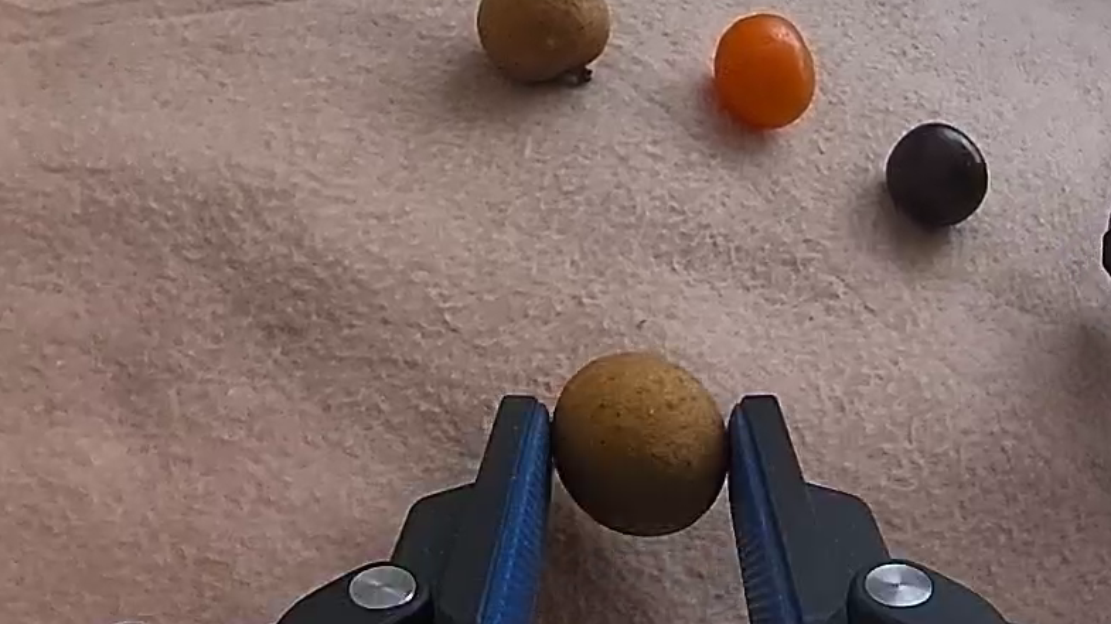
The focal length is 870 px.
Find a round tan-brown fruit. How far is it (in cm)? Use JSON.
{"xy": [640, 443], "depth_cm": 11.2}
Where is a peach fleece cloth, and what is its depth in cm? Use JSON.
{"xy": [92, 249], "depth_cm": 13.1}
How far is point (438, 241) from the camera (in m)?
0.16
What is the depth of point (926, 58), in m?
0.25
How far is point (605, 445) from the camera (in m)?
0.11
